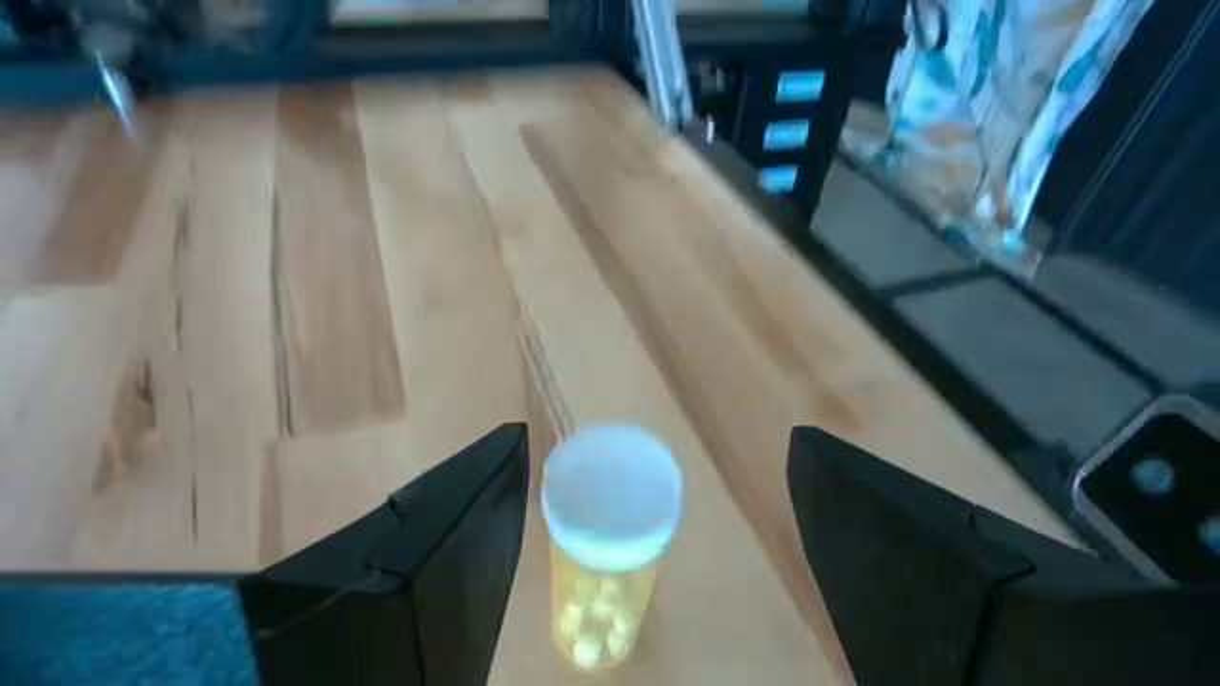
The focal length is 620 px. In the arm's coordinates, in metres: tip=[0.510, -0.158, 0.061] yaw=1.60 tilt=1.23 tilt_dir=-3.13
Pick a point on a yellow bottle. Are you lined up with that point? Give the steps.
Yellow bottle: pixel (609, 544)
Going straight down, the gripper lands at: (665, 490)
Error right in the image ≈ -0.010 m
Error up in the image ≈ -0.010 m
Image right, in the arm's axes = (cos(yaw), sin(yaw)) = (cos(1.60), sin(1.60)) = (-0.029, 1.000)
Image up, in the arm's axes = (-sin(yaw), cos(yaw)) = (-1.000, -0.029)
Move = error right × image right + error up × image up = -0.010 × (-0.029, 1.000) + (-0.010) × (-1.000, -0.029) = (0.010, -0.010) m
Target = tip + move = (0.510, -0.158) + (0.010, -0.010) = (0.520, -0.168) m
Distance to move = √(0.010² + (-0.010)²) = 0.014 m
Lined up (within 0.02 m)? 0.014 < 0.02, so yes
